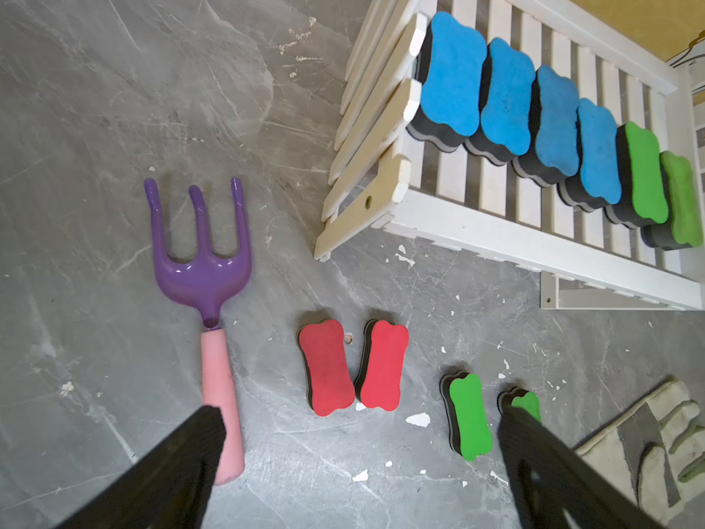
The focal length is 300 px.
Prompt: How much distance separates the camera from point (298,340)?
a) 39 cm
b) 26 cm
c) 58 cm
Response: b)

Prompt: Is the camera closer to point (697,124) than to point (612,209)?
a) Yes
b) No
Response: b)

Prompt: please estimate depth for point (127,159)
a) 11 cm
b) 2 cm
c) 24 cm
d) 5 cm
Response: c)

